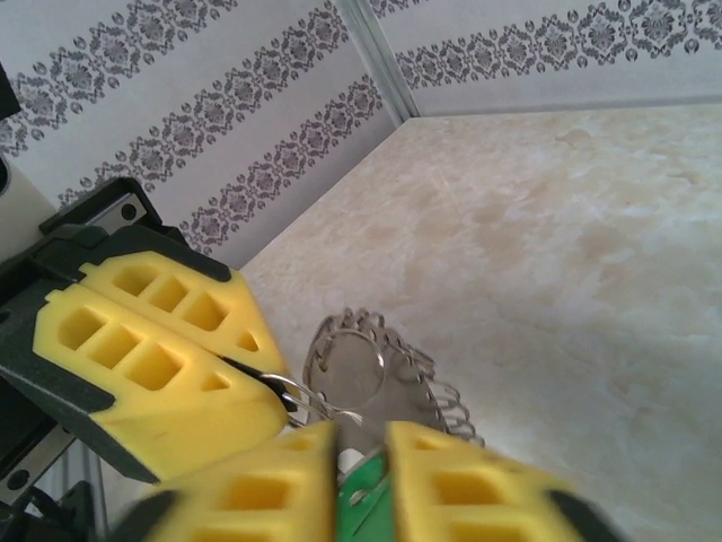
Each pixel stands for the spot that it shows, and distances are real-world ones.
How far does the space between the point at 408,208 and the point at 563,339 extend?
303 mm

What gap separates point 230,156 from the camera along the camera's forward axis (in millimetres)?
717

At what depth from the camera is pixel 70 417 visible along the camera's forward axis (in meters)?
0.102

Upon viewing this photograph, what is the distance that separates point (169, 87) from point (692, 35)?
64.8 centimetres

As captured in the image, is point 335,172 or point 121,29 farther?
point 335,172

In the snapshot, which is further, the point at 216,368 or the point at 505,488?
the point at 216,368

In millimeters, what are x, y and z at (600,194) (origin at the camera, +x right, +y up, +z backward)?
(231, 78, -425)

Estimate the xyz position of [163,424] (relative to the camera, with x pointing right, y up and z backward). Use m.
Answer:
(-0.044, -0.033, -0.098)

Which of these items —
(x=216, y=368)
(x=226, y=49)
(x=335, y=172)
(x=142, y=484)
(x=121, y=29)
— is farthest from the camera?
(x=335, y=172)

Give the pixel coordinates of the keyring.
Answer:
(420,364)

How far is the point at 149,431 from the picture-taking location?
0.098 meters

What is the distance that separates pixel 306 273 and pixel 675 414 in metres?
0.438

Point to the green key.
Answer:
(363, 488)

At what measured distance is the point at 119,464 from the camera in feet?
0.387

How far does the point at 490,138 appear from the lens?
0.614m

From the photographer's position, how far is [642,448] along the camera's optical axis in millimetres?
257

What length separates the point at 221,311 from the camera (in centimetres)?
12.0

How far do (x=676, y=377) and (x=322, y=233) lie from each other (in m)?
0.483

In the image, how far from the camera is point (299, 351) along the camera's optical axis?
19.10 inches
